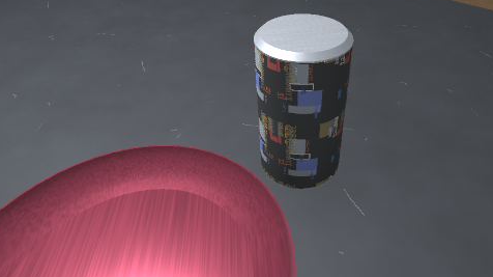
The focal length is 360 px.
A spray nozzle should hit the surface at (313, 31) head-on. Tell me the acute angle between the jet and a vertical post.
0 deg
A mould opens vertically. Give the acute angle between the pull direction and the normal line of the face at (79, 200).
30 deg
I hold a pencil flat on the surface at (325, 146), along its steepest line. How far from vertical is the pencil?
0 deg
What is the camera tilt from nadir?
48 deg
